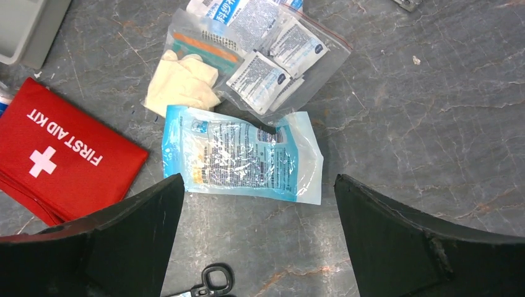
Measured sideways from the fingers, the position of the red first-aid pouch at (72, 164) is 21.0 cm left.
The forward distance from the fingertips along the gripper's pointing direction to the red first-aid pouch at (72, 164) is 9.3 cm.
